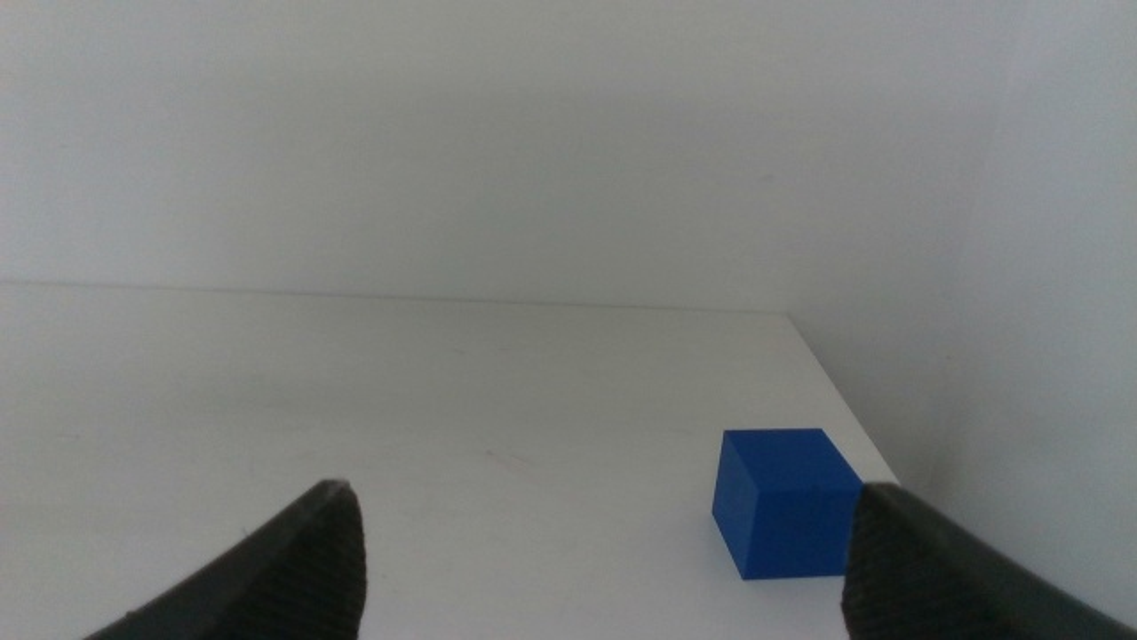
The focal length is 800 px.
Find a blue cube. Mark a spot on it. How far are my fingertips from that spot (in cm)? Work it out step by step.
Where the fingertips would meet: at (613, 532), depth ≈ 11.9 cm
Blue cube: at (787, 488), depth ≈ 35.5 cm
Forward = object depth - fingertip depth = 35.5 - 11.9 = 23.6 cm
Right of the fingertips ≈ 9.0 cm
Down from the fingertips ≈ 4.3 cm
Distance = √(forward² + right² + down²) = √(23.6² + 9.0² + 4.3²) = 25.6 cm
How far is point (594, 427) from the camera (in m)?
0.494
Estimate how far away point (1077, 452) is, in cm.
51.2
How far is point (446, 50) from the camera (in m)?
0.589
